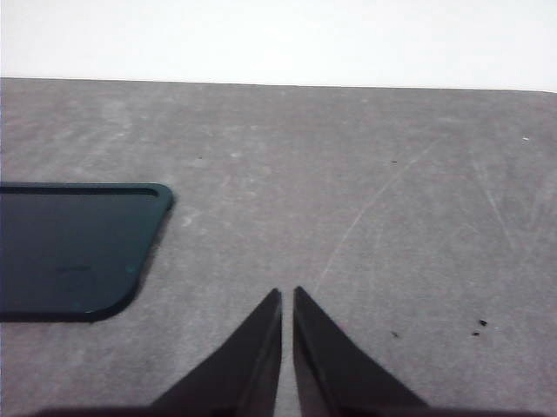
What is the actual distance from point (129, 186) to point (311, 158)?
0.203m

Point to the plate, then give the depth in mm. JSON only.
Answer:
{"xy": [75, 251], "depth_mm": 307}

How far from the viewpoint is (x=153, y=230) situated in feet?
1.069

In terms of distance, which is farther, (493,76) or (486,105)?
(493,76)

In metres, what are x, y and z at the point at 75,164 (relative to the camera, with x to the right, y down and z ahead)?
(-0.229, -0.047, 0.429)

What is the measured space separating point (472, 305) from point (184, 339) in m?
0.198

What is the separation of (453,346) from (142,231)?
249 mm

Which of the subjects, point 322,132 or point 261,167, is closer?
point 261,167

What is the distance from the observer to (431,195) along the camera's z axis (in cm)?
40.2

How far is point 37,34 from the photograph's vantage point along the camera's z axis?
64.6 centimetres

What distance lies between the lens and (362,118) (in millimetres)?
575

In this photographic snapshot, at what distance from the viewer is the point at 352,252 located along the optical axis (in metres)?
0.323

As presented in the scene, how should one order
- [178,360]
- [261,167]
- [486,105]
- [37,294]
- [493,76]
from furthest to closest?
[493,76]
[486,105]
[261,167]
[37,294]
[178,360]

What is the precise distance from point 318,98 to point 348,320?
1.504 feet

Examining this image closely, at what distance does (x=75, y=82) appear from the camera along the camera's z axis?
673mm

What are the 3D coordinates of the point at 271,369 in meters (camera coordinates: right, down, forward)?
(-0.003, 0.039, 0.095)

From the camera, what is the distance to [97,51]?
0.663 meters

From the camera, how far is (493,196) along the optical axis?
40.5 centimetres
